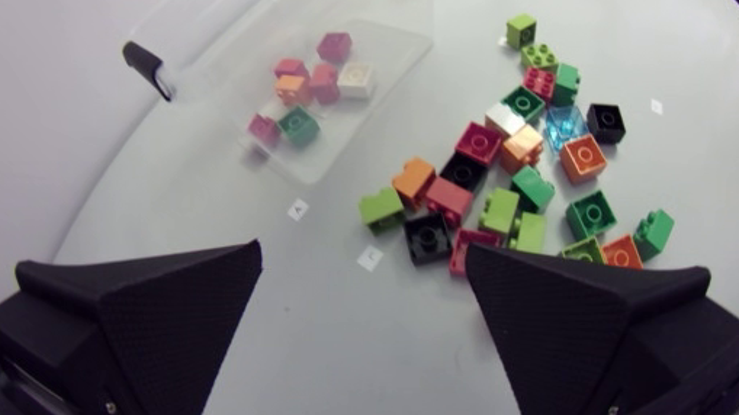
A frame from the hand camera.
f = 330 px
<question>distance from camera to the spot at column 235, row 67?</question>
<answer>15.0cm</answer>
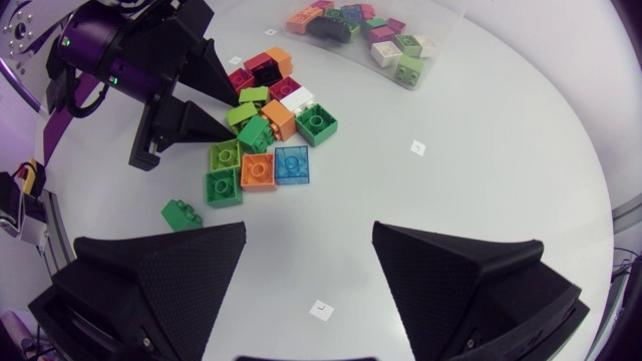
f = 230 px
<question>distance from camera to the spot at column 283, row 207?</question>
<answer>21.6cm</answer>
